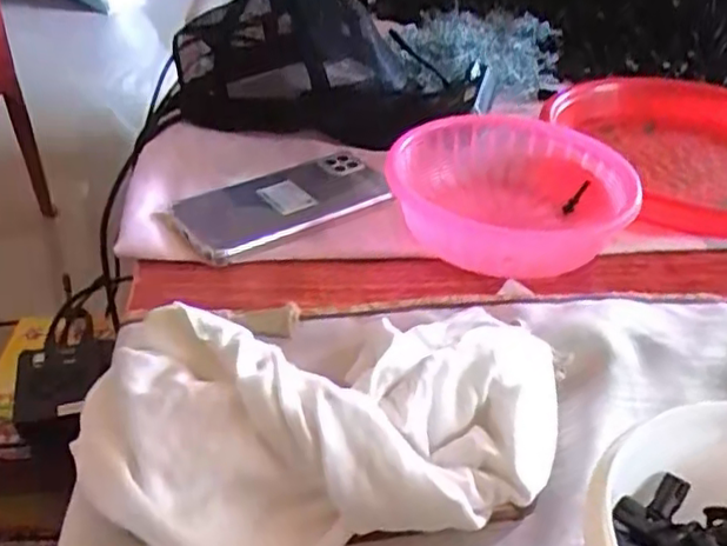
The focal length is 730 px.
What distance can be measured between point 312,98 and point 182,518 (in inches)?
19.67

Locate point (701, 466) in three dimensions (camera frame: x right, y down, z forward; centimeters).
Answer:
(14.0, 8.0, 30.1)

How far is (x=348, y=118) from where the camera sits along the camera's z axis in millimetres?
737

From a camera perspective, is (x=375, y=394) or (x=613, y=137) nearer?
(x=375, y=394)

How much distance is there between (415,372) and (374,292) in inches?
6.96

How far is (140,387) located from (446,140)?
1.119 ft

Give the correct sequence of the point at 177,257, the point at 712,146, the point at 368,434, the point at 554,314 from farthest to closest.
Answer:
the point at 712,146 > the point at 177,257 > the point at 554,314 > the point at 368,434

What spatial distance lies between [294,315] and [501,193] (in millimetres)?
238

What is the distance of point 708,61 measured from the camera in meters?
0.78

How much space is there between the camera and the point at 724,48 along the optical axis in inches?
31.01

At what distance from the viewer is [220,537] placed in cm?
29.2

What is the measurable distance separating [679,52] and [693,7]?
0.05m

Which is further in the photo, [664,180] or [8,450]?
[8,450]

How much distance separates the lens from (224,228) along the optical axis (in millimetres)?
617

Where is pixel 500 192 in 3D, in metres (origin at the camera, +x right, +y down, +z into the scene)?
(0.113, -0.066, 0.598)

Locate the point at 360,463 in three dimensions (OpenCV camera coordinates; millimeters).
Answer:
(-1, 75, 287)

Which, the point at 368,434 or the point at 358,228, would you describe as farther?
the point at 358,228

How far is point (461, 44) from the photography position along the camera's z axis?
81.5 cm

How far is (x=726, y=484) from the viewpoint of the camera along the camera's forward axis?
0.30 metres

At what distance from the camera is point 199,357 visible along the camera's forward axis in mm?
339

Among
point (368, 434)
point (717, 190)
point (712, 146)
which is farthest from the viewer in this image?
point (712, 146)

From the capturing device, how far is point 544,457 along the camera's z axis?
1.102ft

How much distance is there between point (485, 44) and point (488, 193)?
288mm
